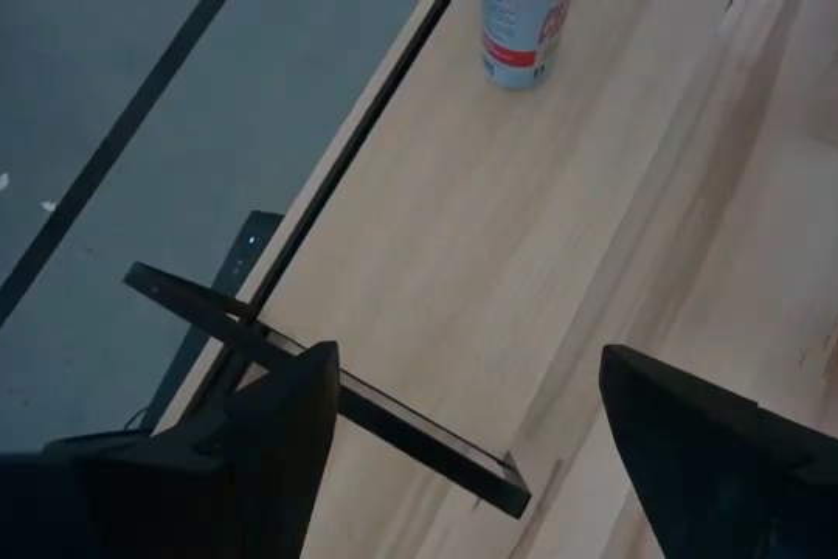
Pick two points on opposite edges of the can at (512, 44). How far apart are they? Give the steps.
Physical size ≈ 5.0 cm
Opposite edges: (483, 44), (557, 44)
Size in pixels = 557 - 483 = 74 px
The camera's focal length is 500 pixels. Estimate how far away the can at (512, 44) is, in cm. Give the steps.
Depth = focal length · physical size / size in pixels = 500 · 5.0 / 74 = 33.8 cm
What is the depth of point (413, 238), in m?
0.359
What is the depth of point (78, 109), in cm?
146.0
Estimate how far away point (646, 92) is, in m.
0.372
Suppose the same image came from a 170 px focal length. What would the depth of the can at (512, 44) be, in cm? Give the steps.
Depth = focal length · physical size / size in pixels = 170 · 5.0 / 74 = 11.5 cm
